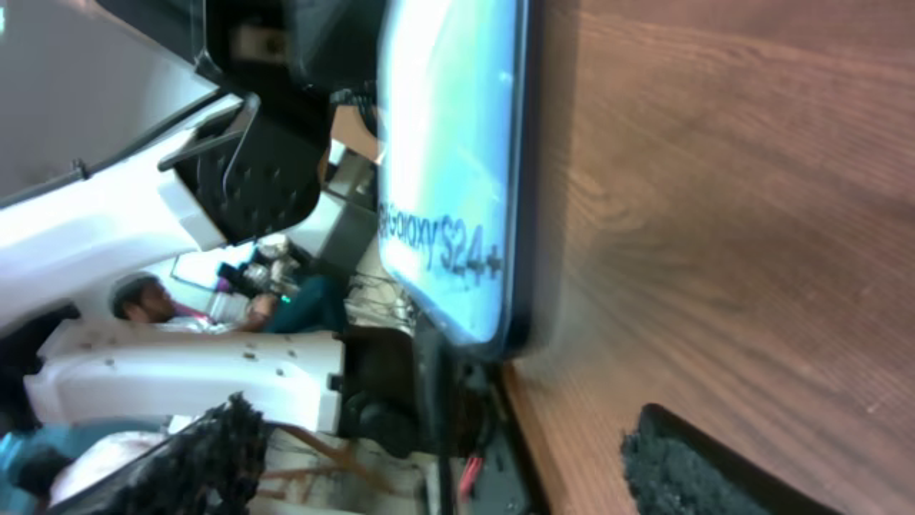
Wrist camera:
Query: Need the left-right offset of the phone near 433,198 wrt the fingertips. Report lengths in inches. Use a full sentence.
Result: For the fingers to line up with the phone near 433,198, the hand should shift 0.1 inches left.
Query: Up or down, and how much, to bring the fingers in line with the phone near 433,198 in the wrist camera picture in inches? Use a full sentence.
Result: In the end effector's frame, the phone near 433,198's up/down displacement from the approach line is 1.9 inches up.
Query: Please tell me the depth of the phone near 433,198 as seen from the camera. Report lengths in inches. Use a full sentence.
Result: From the look of it, the phone near 433,198 is 2.8 inches from the camera.
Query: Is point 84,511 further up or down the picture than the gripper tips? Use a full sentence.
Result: In the picture, point 84,511 appears further down.
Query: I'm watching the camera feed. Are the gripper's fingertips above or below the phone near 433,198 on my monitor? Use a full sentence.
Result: In the picture, the gripper's fingertips are below the phone near 433,198.
